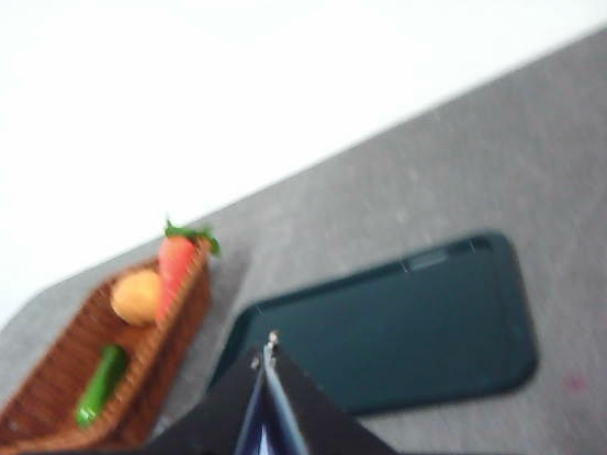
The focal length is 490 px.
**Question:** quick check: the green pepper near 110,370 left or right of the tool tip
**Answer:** Left

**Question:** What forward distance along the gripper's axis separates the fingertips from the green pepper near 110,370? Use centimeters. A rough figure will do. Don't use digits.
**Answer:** Thirty-three centimetres

